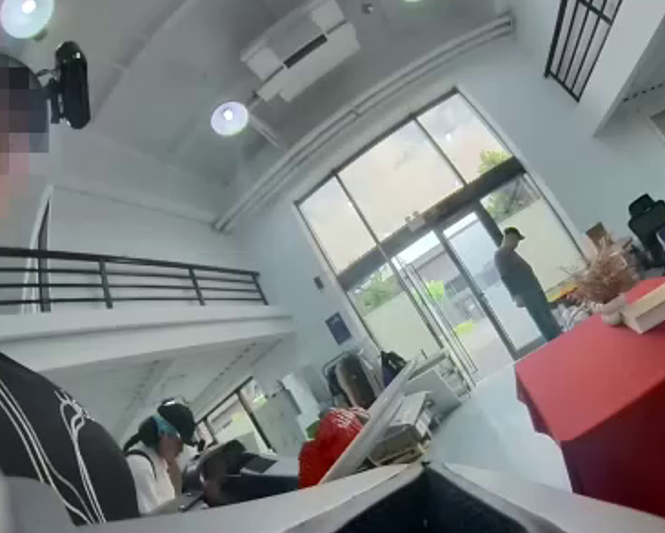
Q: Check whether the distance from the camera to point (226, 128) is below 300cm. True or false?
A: false
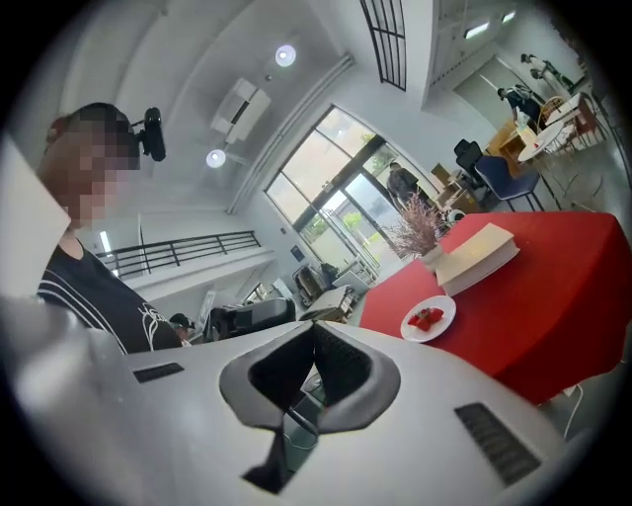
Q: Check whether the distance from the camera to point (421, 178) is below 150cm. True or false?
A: false
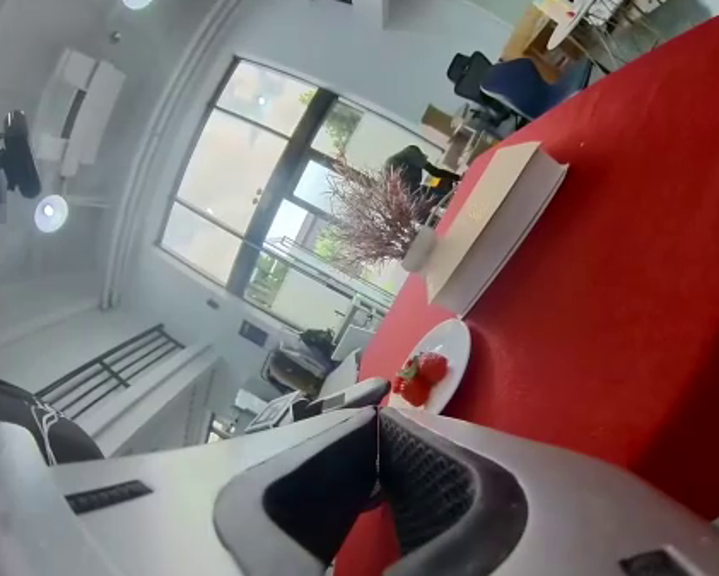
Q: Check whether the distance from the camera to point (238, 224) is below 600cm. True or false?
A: true
